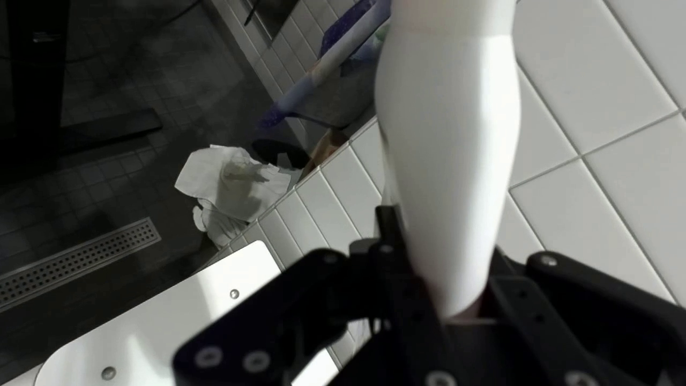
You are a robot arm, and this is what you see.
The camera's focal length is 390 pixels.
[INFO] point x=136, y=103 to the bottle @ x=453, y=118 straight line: 1290 millimeters
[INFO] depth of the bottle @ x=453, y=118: 100 millimeters
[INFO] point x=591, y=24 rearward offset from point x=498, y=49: 210 millimeters
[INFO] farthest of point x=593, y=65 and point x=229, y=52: point x=229, y=52
